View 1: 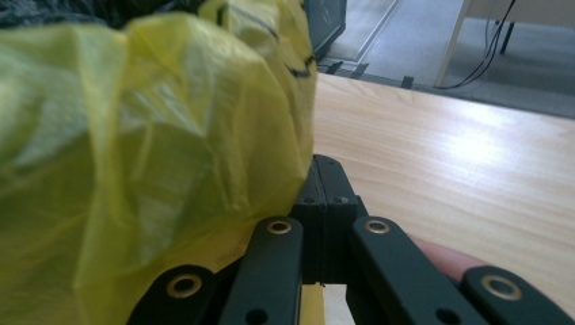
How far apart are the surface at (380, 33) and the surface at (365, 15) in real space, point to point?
~0.30 meters

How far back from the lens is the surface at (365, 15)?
~2.01 meters

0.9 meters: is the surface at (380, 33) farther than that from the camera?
yep

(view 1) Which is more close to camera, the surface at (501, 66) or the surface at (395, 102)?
the surface at (395, 102)

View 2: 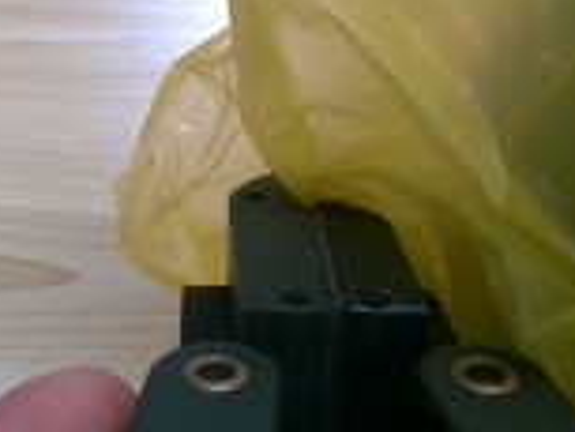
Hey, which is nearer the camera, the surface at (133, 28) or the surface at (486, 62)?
the surface at (486, 62)

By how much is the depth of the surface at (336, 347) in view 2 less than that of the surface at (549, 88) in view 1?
1.22 meters

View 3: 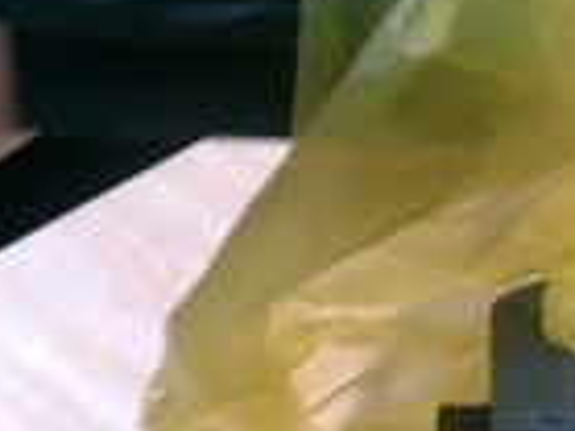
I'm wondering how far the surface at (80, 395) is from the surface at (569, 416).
~0.36 meters

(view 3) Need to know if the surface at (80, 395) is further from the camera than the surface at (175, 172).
nope

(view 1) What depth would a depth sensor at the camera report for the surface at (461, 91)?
~1.34 meters

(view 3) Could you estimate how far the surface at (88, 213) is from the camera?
~0.54 meters

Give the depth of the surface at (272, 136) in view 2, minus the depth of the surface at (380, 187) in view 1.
-0.10 meters

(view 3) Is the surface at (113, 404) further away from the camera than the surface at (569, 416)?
yep

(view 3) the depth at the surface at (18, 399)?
~0.43 meters

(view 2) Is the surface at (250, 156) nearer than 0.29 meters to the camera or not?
yep

